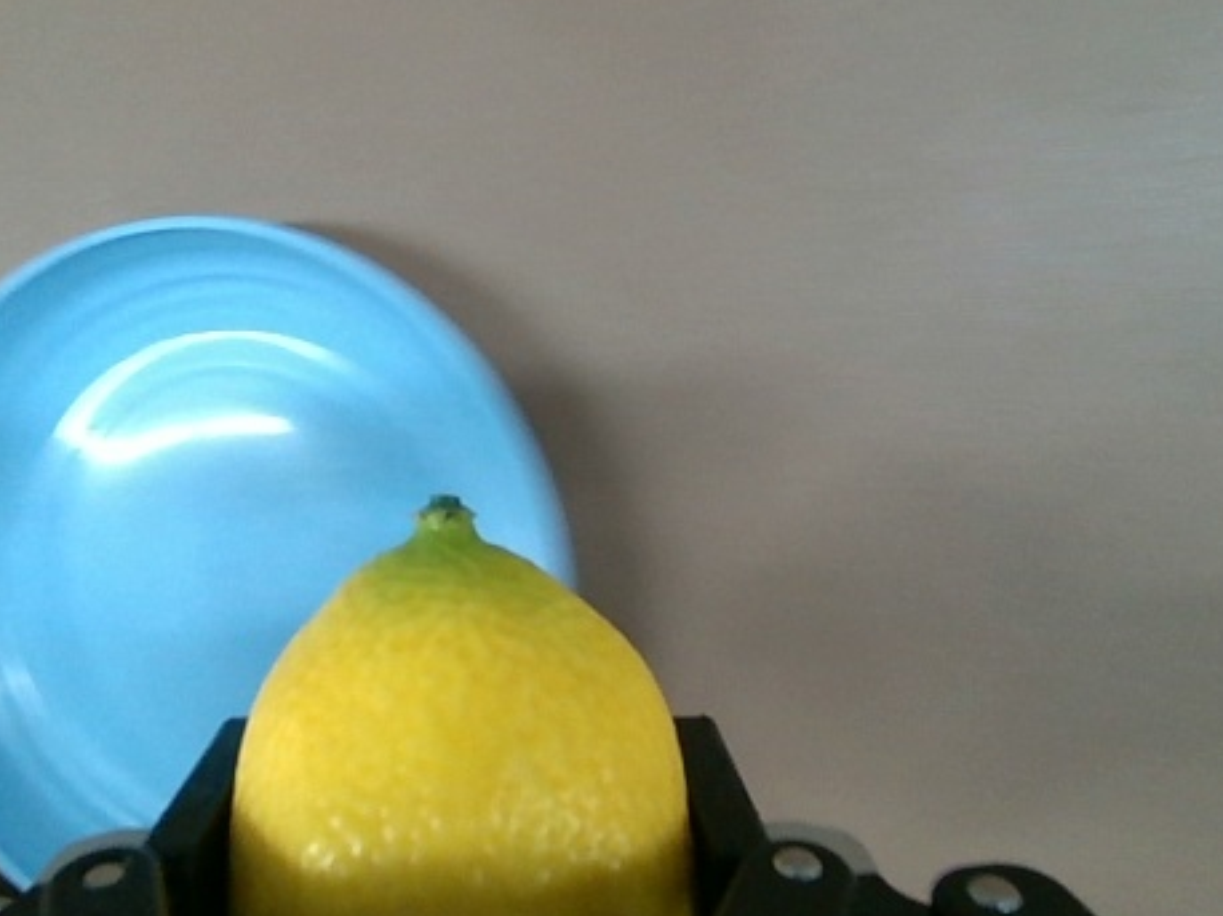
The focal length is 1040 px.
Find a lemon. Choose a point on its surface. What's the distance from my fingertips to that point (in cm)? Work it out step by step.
Where the fingertips would meet: pixel (472, 754), depth ≈ 16.4 cm
Lemon: pixel (460, 802), depth ≈ 10.7 cm
Forward = object depth - fingertip depth = 10.7 - 16.4 = -5.7 cm
Right of the fingertips ≈ 0.2 cm
Down from the fingertips ≈ -1.6 cm
Total distance = √(forward² + right² + down²) = √((-5.7)² + 0.2² + (-1.6)²) = 5.9 cm
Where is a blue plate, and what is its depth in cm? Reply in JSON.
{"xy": [193, 415], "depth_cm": 28.1}
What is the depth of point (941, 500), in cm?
24.7
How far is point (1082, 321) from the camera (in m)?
0.238
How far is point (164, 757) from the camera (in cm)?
28.6
